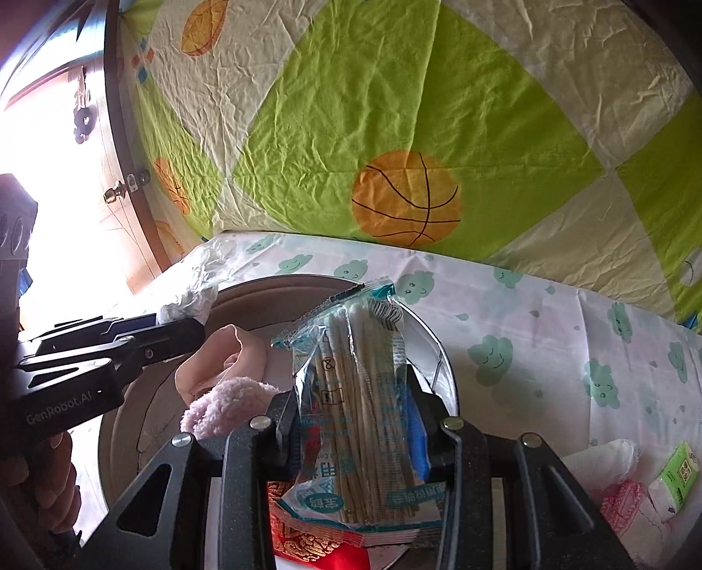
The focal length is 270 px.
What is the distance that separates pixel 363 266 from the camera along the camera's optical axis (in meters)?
0.370

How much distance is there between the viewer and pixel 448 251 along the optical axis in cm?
35.5

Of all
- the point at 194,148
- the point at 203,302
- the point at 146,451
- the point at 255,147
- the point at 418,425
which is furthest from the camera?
the point at 194,148

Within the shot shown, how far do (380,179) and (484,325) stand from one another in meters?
0.211

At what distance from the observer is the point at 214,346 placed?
0.219 metres

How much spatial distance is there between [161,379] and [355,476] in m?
0.238

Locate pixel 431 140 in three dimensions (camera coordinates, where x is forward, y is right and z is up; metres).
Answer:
(0.246, 0.084, 0.174)

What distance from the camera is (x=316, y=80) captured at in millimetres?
243

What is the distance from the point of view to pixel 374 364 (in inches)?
3.97

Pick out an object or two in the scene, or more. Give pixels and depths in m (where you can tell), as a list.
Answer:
- green tissue pack (676, 474)
- sock (224, 404): 0.113 m
- wooden door (132, 184)
- tin (443, 364): 0.158 m
- pink-trimmed cloth (628, 513)
- white roll (601, 461)

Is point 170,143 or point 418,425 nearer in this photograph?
point 418,425

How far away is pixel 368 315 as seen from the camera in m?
0.114

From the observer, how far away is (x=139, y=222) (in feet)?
1.903

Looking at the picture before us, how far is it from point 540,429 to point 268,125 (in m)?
0.472

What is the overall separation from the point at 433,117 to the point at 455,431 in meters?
0.284

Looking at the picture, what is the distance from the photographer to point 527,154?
0.206m

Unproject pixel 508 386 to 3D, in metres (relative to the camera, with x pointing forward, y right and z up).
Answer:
(0.197, 0.133, -0.073)

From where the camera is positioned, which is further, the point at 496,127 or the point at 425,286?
the point at 425,286
